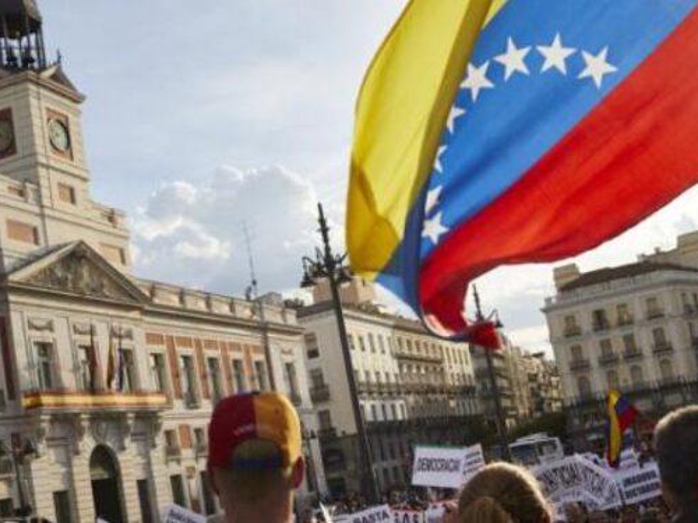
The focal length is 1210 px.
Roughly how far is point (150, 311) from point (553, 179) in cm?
4223

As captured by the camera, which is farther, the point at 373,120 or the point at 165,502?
the point at 165,502

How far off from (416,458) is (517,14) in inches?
404

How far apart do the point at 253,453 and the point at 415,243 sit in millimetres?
2715

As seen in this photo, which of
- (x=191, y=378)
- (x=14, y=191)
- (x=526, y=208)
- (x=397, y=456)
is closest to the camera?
(x=526, y=208)

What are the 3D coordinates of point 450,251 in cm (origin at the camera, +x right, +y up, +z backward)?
(49, 5, -578)

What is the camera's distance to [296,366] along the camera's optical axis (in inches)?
2339

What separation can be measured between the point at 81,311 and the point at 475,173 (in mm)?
37177

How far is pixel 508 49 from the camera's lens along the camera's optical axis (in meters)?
5.69

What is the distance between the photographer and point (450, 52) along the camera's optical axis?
5539 millimetres

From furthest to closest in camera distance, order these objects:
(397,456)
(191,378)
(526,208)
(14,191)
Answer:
(397,456) > (191,378) > (14,191) > (526,208)

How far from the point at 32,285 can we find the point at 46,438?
487 centimetres

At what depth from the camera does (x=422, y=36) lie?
5.59 m

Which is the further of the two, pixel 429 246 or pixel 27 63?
pixel 27 63

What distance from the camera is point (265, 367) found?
5665 centimetres

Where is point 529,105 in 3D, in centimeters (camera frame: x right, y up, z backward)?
(85, 74, -569)

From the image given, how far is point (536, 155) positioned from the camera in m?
5.69

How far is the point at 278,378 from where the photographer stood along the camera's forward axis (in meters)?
57.4

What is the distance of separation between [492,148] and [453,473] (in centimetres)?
961

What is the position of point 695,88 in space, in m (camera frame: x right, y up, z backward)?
(1.53, 0.76, -5.27)

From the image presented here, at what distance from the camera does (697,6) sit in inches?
205

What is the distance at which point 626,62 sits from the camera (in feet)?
18.0
